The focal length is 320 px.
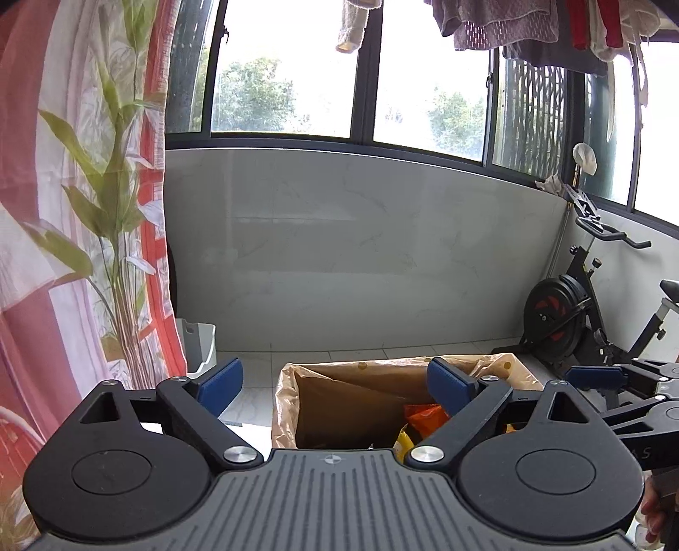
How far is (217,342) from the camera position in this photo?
151.6 centimetres

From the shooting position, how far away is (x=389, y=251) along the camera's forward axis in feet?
4.897

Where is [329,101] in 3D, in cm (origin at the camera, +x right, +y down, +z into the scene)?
(-1.7, -86.7, 130.6)

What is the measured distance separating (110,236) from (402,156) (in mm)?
1320

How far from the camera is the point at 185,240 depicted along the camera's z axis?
1.290m

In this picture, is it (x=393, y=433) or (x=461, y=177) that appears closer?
(x=393, y=433)

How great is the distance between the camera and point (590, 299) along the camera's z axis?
1.209 metres

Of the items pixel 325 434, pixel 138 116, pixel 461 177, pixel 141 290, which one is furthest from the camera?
pixel 461 177

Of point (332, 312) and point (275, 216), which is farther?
point (332, 312)

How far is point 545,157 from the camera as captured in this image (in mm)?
1647

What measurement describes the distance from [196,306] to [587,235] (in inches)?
78.89

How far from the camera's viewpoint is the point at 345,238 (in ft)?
4.676

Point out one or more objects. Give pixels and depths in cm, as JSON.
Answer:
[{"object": "tan plastic bag", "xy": [522, 373], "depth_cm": 34.1}]

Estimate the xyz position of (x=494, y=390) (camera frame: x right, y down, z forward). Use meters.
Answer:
(0.050, 0.032, 0.087)

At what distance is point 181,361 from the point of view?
0.743 meters

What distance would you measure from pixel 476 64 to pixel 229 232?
1593mm

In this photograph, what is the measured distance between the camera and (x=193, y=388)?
0.334 feet

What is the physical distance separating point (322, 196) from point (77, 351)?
114.7cm
